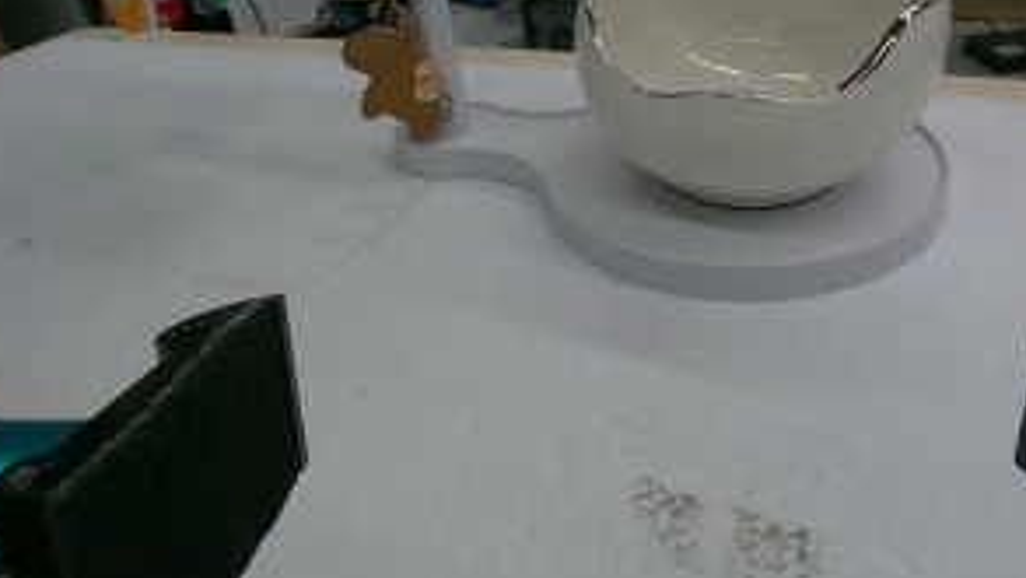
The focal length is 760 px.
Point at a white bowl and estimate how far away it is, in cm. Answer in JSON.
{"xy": [765, 5], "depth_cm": 31.9}
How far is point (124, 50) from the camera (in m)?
0.581
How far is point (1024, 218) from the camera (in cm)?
29.6
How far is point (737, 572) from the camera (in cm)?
18.6
